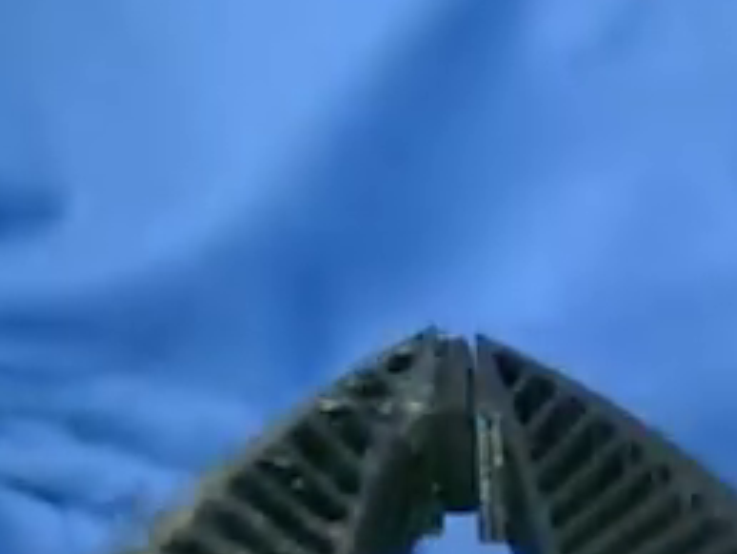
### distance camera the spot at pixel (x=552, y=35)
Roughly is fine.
21 cm.

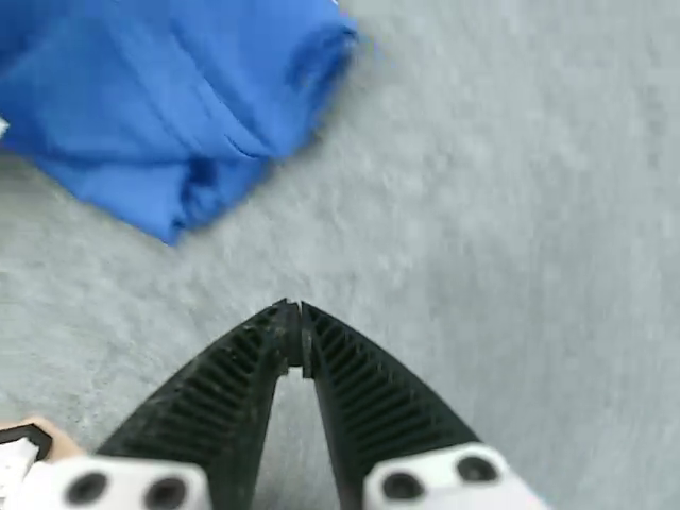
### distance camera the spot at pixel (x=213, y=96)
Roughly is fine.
22 cm.

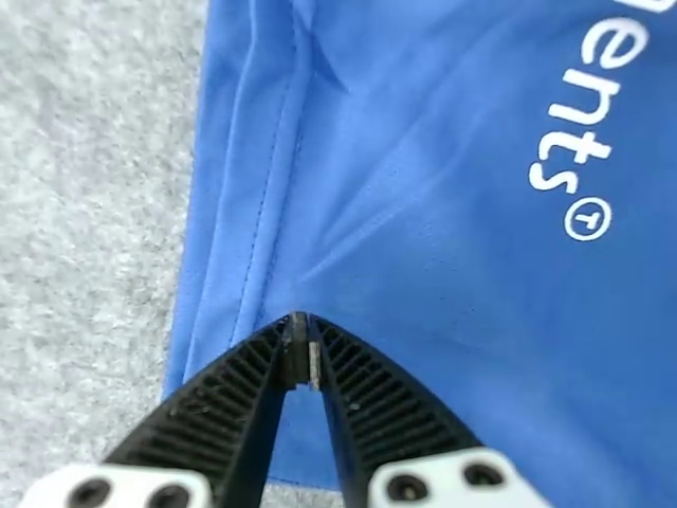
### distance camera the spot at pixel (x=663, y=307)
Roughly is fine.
13 cm.

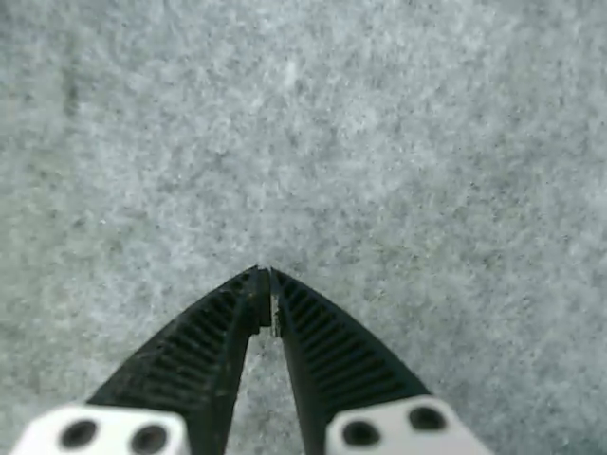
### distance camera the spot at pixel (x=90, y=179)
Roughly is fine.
12 cm.

